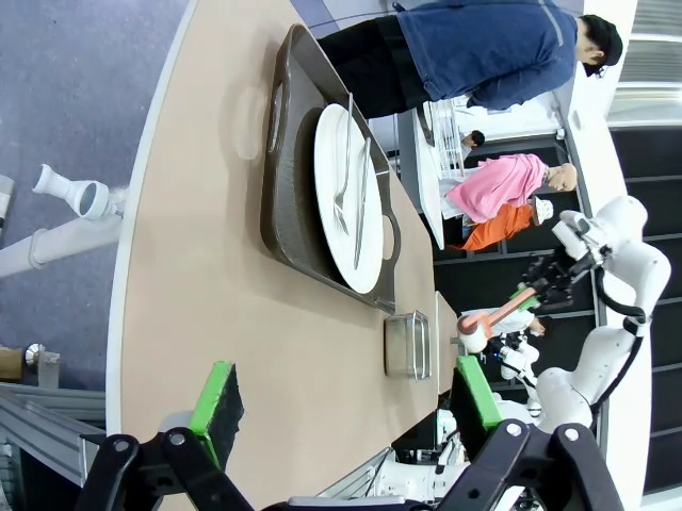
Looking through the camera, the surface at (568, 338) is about 3.81 m away.
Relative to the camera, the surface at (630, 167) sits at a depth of 3.42 m.
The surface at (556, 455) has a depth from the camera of 0.09 m.
